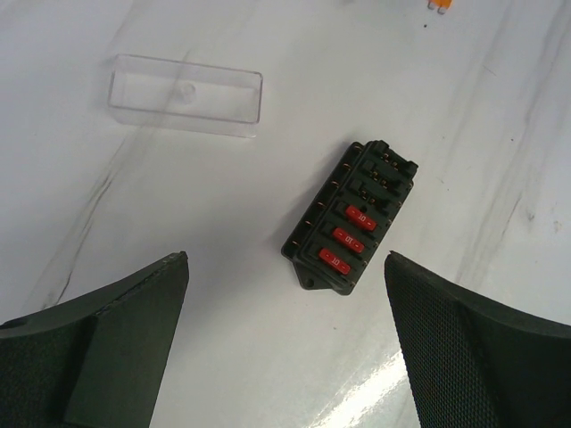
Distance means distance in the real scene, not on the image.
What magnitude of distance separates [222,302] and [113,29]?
201 mm

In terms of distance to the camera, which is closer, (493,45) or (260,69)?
(260,69)

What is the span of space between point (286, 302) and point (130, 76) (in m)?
0.184

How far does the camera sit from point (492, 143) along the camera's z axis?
0.269 m

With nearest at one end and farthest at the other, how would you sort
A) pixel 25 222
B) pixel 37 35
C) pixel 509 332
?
pixel 509 332, pixel 25 222, pixel 37 35

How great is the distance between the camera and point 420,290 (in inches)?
4.42

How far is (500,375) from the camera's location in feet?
0.237

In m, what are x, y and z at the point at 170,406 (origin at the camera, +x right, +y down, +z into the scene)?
(-0.068, 0.112, 0.204)

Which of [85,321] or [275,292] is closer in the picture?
[85,321]

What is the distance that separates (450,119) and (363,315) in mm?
163

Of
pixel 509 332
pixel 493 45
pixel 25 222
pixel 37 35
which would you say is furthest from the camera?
pixel 493 45

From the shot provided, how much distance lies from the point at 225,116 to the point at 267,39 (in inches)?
2.75

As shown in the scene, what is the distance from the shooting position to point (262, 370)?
8.45 inches

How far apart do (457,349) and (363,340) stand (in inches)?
5.73

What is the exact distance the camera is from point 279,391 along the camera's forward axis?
21.4 centimetres

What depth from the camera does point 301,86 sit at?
0.831ft

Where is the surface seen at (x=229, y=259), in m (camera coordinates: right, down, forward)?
(-0.036, 0.028, 0.224)

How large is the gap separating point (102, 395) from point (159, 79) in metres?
0.210

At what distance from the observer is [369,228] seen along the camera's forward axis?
20.4 centimetres

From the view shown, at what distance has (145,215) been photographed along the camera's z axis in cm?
22.1

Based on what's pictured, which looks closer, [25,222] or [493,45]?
[25,222]

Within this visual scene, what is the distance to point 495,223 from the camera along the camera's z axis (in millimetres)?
257

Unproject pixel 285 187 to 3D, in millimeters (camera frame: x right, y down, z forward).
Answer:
(0, -19, 238)
